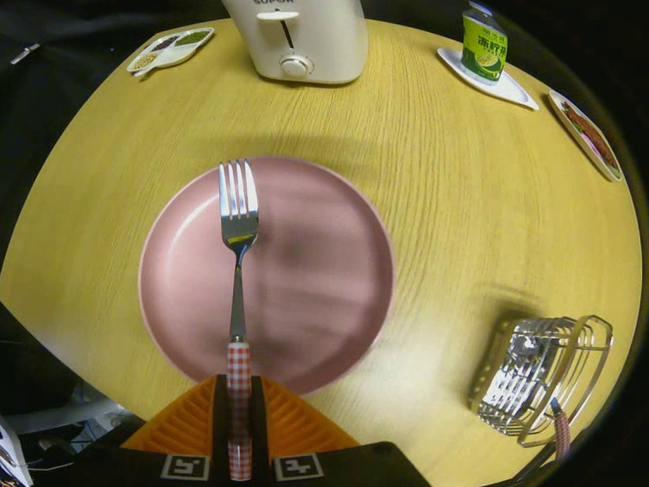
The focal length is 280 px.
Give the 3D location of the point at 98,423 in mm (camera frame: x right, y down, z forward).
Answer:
(-1063, 1051, 790)

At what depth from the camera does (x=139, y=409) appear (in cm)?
18.3

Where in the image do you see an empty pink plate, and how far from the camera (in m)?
(322, 269), 0.218 m

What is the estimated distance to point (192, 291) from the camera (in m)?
0.212

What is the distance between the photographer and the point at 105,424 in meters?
0.790

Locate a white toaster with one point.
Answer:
[298, 28]

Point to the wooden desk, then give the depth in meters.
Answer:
(460, 210), 0.234 meters

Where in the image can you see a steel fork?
[237,236]

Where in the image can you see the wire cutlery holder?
(538, 374)

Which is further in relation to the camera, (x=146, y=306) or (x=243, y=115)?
(x=243, y=115)

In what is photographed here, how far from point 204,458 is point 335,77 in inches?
13.93

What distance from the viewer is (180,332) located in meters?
0.195

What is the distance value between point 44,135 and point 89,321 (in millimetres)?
733

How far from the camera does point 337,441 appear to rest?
0.076 meters

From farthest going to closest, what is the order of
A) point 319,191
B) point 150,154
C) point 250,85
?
1. point 250,85
2. point 150,154
3. point 319,191

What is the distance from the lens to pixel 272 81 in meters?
0.296

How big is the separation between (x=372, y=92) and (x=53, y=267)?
0.460 metres

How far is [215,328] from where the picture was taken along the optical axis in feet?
0.665

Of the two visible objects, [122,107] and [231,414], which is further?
[122,107]

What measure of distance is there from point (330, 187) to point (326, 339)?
0.137m

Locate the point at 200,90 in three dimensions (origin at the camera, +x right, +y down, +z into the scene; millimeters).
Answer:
(-143, -244, 302)

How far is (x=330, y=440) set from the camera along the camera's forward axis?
7.7cm
